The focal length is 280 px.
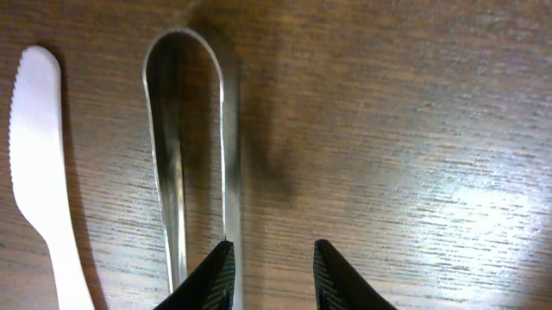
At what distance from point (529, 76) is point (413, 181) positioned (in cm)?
4.4

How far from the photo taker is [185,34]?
81mm

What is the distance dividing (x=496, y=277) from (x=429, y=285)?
0.026 metres

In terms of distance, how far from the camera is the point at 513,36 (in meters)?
0.075

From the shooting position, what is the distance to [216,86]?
89mm

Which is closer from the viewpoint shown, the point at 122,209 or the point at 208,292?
the point at 208,292

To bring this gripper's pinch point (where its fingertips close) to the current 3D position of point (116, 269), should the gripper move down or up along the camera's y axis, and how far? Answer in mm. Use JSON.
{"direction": "down", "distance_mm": 23}

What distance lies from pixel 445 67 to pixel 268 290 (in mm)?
118

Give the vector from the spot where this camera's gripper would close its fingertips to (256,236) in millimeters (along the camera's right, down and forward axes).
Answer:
(-8, 1, 23)

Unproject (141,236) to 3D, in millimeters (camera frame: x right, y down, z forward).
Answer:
(-61, 36, 126)

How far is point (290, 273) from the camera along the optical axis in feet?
0.416

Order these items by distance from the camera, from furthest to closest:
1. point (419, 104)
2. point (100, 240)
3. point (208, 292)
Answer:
point (100, 240)
point (419, 104)
point (208, 292)

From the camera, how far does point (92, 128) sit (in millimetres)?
102

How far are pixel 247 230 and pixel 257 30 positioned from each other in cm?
7.7

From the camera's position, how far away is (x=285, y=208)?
0.362 ft

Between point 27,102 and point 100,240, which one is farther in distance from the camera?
point 100,240

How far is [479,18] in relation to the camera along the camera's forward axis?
7.4 cm

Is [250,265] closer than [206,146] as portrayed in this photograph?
No

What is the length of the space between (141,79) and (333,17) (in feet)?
0.207

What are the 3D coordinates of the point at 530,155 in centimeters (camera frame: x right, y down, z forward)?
(8.2, 0.0, 9.0)

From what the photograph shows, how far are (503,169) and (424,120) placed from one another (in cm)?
3.3

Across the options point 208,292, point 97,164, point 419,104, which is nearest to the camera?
point 208,292

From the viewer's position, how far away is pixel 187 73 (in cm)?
8.8

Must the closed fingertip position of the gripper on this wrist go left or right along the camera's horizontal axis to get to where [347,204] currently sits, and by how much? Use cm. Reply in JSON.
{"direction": "right", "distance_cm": 2.7}

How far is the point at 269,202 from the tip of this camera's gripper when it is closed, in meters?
0.021

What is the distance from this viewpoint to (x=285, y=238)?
0.386ft

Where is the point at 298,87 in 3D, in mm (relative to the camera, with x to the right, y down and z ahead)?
(7, -21, 88)
